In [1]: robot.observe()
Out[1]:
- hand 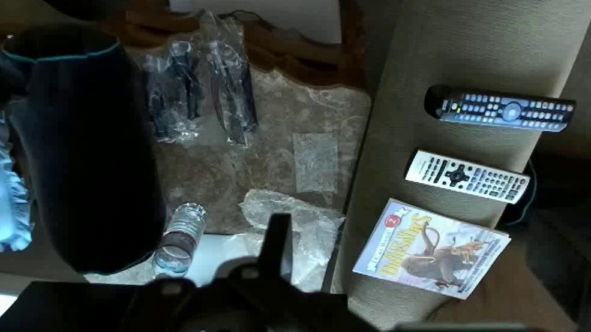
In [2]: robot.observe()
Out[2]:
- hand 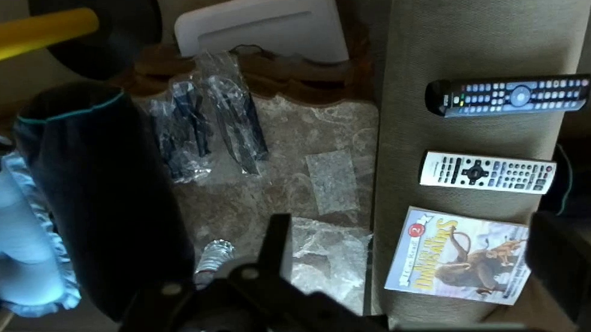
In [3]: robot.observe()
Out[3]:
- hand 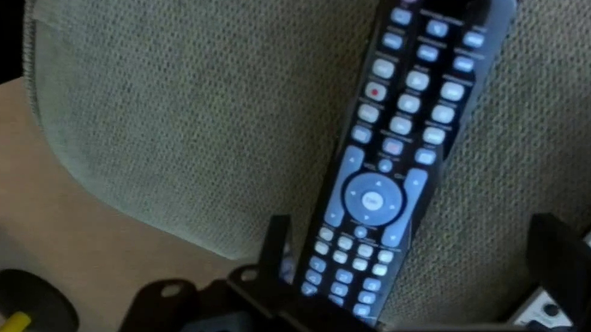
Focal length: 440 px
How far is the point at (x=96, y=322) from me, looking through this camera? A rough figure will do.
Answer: The camera is 1.73 meters from the point at (x=96, y=322).
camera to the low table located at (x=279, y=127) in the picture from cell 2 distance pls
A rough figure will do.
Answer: It's roughly 0.77 meters from the lens.
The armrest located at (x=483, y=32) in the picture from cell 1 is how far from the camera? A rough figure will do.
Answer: I'd estimate 0.56 meters.
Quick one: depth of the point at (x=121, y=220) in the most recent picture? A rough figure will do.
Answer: It's roughly 1.40 meters from the lens.
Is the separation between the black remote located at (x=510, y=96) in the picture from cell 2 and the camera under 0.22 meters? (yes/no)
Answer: No.
